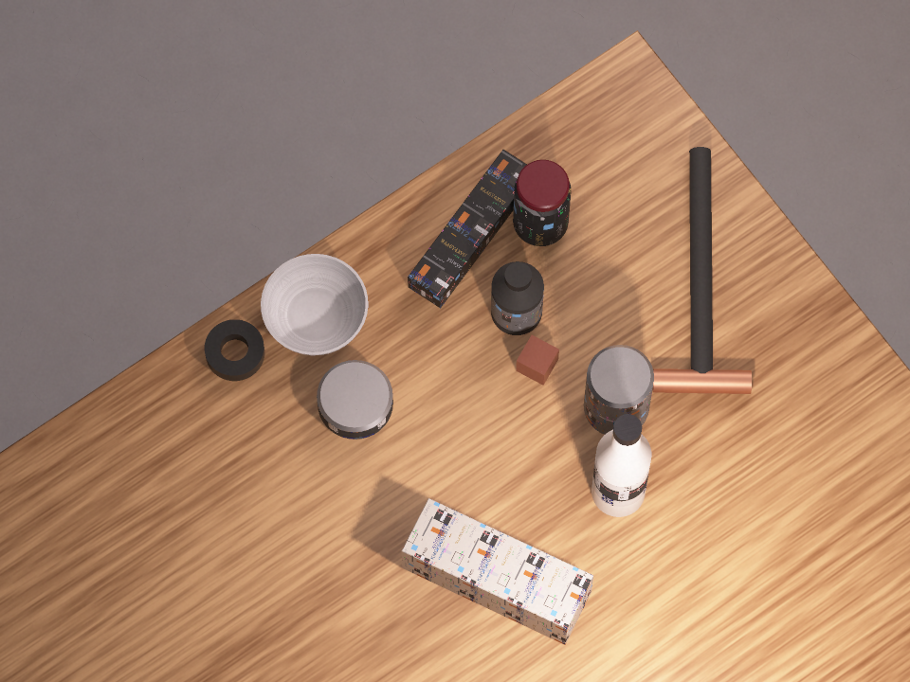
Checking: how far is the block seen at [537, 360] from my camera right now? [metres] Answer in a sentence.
The block seen at [537, 360] is at a depth of 3.98 m.

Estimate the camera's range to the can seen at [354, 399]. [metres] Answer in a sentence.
The can seen at [354, 399] is at a depth of 3.97 m.

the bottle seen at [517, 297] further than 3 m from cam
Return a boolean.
True

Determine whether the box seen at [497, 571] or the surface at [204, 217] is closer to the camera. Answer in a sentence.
When the box seen at [497, 571] and the surface at [204, 217] are compared by distance to the camera, the closer is the box seen at [497, 571].

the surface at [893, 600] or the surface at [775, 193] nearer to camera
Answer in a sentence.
Of the surface at [893, 600] and the surface at [775, 193], the one in front from the camera's view is the surface at [893, 600].

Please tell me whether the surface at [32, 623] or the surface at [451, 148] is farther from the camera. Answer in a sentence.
Of the surface at [32, 623] and the surface at [451, 148], the more remote from the camera is the surface at [451, 148].

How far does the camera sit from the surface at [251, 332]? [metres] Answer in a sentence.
The z-distance from the camera to the surface at [251, 332] is 4.01 m.

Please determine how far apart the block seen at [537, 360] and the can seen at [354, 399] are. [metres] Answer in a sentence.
The distance separating the block seen at [537, 360] and the can seen at [354, 399] is roughly 0.21 m.

